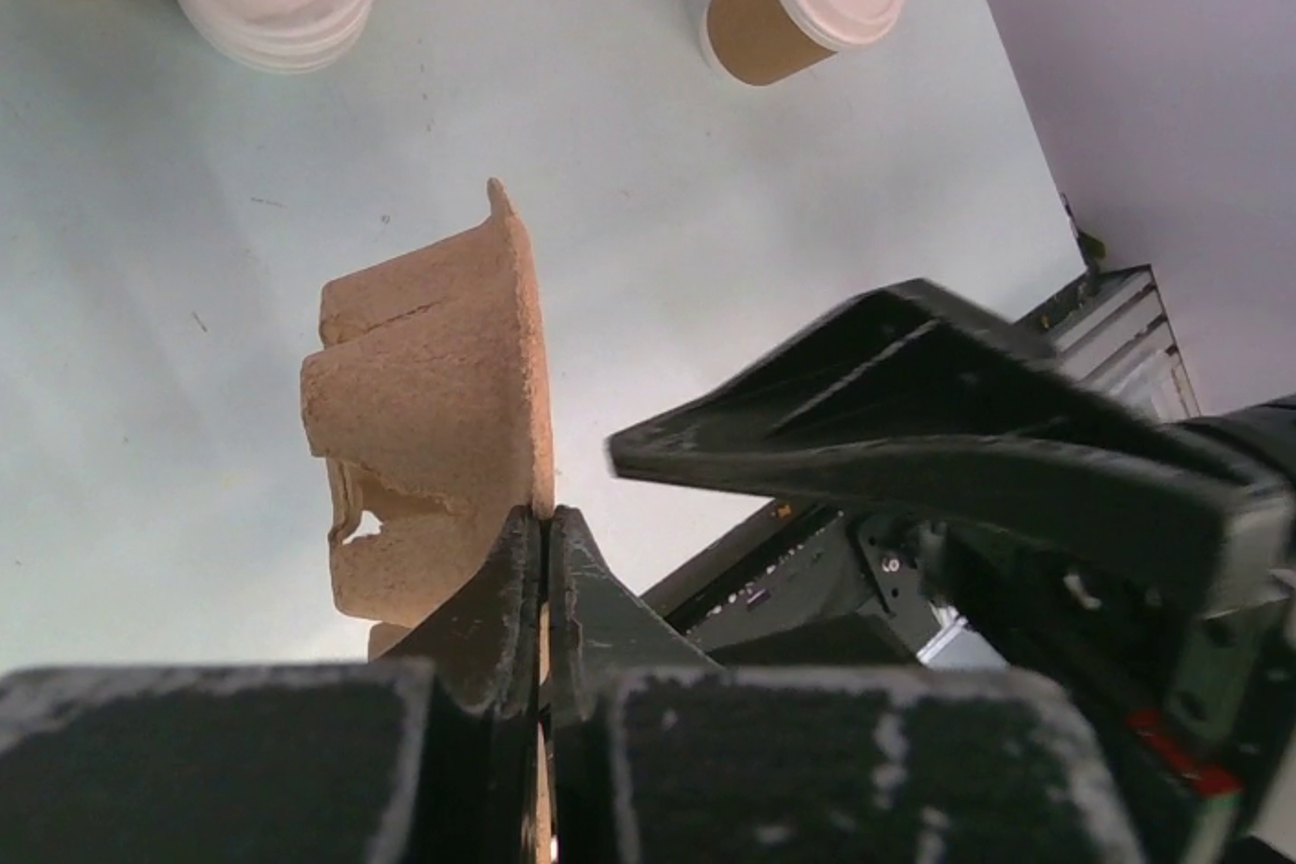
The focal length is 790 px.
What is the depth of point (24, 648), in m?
0.330
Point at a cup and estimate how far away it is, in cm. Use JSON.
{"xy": [775, 26], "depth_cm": 43.2}
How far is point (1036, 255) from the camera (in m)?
0.619
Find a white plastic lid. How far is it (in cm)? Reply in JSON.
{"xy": [839, 30], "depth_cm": 41.4}
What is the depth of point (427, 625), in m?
0.089
